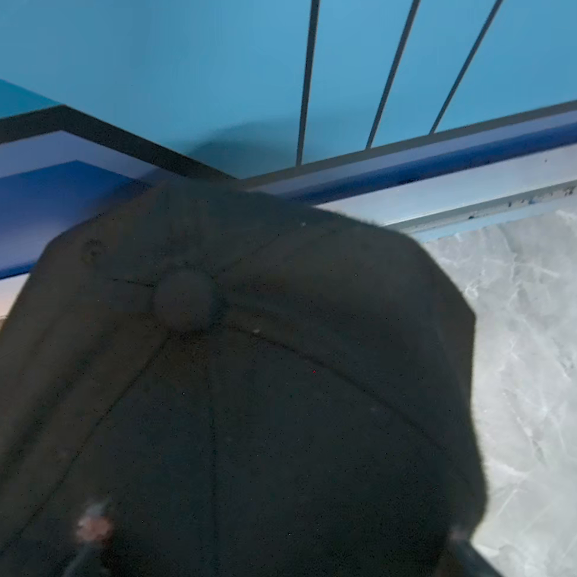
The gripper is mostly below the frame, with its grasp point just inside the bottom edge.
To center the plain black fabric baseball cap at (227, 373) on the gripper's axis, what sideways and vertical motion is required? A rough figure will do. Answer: Left: 1cm and up: 4cm.
